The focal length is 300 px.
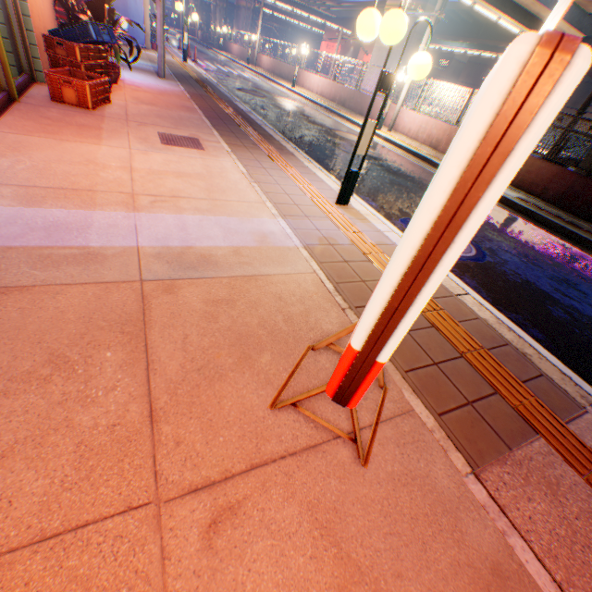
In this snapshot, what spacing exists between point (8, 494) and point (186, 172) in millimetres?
3802

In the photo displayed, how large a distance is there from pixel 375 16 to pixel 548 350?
4.11m

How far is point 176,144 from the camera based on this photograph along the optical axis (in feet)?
15.8

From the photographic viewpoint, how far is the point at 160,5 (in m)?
8.37

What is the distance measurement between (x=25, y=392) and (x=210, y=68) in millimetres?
22586

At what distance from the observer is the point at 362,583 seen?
1.19 metres

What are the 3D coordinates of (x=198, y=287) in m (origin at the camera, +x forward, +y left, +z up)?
(2.30, 0.76, 0.07)

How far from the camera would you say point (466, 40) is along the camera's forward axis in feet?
108

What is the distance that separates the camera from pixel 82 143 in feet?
12.8

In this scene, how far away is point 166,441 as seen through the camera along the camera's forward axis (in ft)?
4.62

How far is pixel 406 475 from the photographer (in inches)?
61.8

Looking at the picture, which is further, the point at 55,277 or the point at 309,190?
the point at 309,190

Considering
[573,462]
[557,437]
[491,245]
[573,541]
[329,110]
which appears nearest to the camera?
[573,541]

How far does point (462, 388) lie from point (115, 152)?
15.8 ft

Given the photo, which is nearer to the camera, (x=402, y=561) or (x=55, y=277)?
(x=402, y=561)

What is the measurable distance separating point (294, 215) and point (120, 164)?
7.42 feet

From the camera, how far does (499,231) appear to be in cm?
641

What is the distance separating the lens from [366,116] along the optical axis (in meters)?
3.77

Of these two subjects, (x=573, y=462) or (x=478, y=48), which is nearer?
(x=573, y=462)

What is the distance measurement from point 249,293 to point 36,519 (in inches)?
65.2

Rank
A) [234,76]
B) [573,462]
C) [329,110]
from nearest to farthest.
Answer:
[573,462] < [329,110] < [234,76]

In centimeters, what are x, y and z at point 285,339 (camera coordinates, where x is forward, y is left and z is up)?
(211, 8, -31)

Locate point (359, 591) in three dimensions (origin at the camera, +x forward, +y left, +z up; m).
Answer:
(1.17, -0.25, -1.17)
